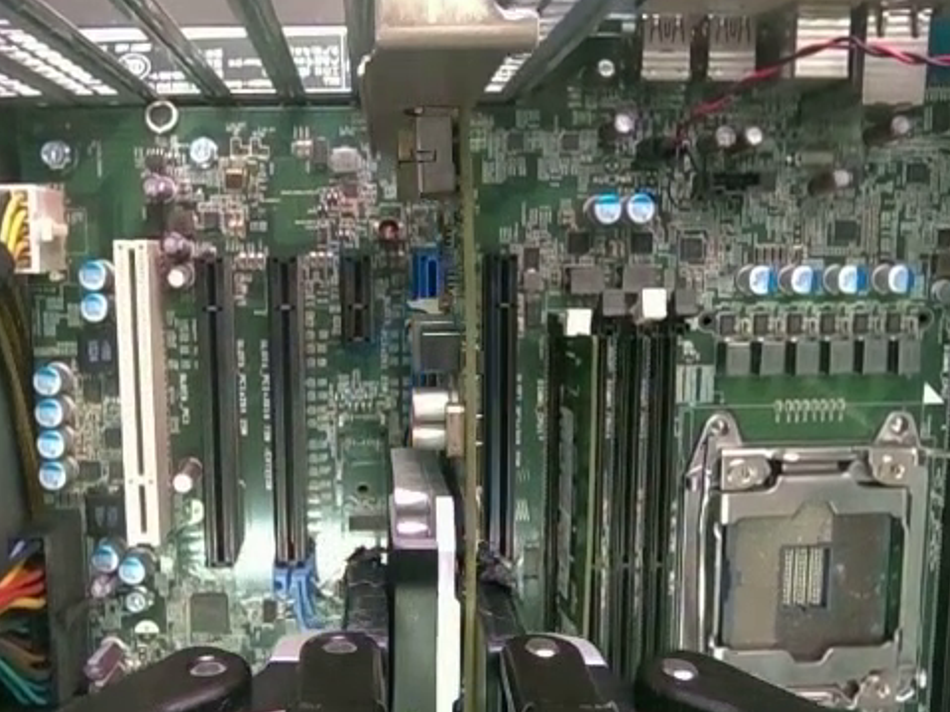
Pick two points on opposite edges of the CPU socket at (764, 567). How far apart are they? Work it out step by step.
Physical span ≈ 7.6 cm
Endpoints: (680, 566), (920, 570)
Span in pixels = sqrt((920 - 680)^2 + (570 - 566)^2) = 240 px
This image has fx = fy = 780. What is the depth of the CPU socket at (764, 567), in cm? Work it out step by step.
Depth = focal length * physical span / span in pixels = 780 * 7.6 / 240 = 24.7 cm
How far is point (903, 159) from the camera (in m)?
0.23
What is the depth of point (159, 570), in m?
0.23
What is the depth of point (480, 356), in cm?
22.7
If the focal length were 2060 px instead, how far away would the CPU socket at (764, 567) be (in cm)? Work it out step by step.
Depth = focal length * physical span / span in pixels = 2060 * 7.6 / 240 = 65.2 cm
